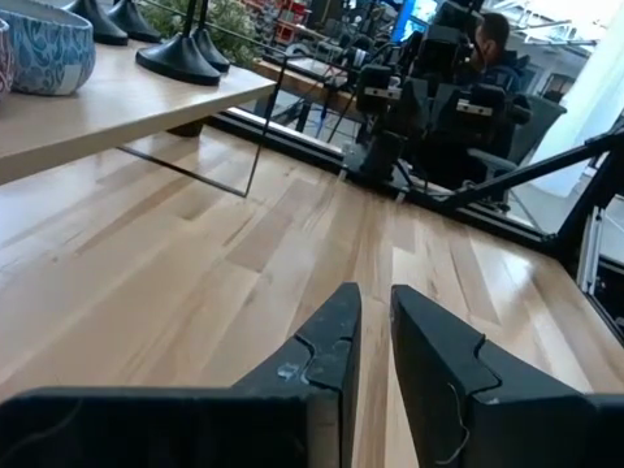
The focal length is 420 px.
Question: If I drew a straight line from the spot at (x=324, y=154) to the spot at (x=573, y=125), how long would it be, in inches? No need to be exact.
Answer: It comes to 132 in.

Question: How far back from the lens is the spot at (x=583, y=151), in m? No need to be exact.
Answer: Approximately 0.69 m.

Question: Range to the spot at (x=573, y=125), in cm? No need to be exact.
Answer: I'd say 324 cm.

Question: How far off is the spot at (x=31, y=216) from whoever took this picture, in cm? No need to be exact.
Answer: It's about 34 cm away.

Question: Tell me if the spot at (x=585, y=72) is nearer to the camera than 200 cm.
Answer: no

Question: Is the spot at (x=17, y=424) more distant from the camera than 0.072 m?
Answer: no

